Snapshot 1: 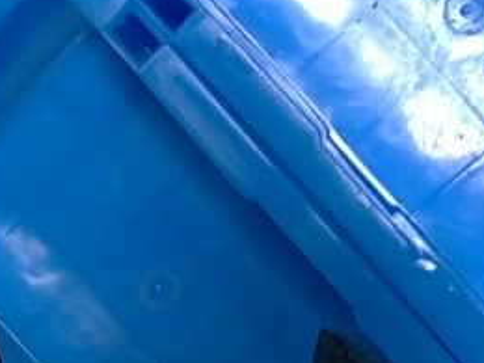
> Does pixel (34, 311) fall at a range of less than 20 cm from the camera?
No
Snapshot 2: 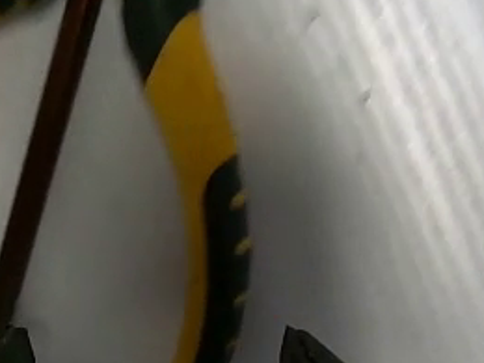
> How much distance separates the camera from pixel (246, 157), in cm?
~15 cm
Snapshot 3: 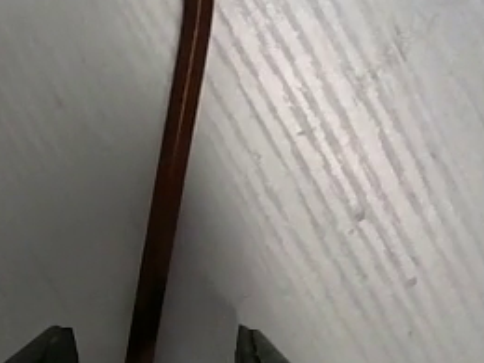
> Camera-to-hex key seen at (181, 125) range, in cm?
~15 cm
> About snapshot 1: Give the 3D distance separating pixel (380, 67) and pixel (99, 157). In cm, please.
~11 cm
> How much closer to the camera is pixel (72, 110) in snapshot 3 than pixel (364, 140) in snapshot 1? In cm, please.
13 cm
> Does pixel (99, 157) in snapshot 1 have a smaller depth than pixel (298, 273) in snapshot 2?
No
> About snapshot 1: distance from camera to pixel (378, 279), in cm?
~17 cm
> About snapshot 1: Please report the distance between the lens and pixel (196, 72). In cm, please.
~17 cm
